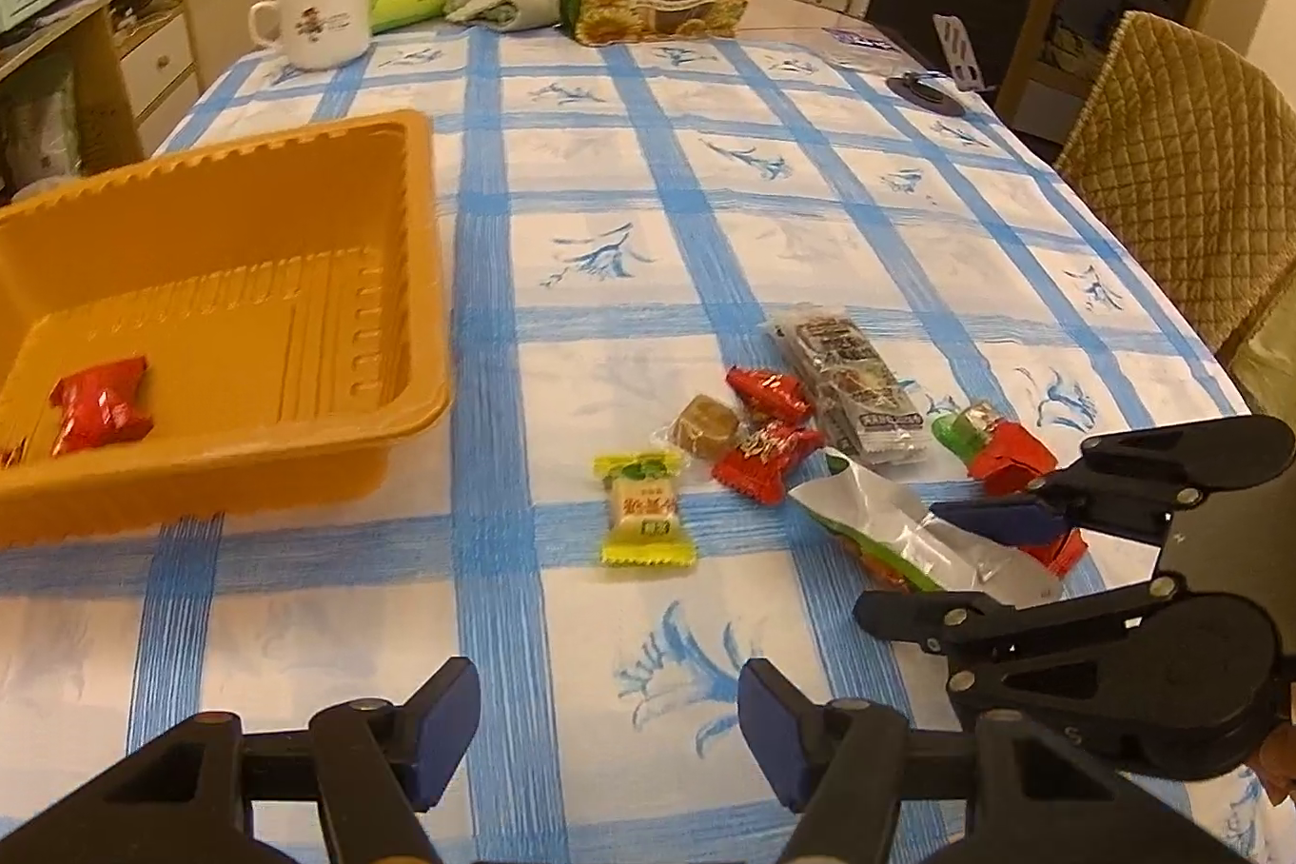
Question: If a tool must reach the red candy at (x=752, y=466) from the side not facing the mug, is that left or right, from the camera's view?
Answer: right

Question: Which side of the image, left or right, is nearer to the mug?
Answer: left

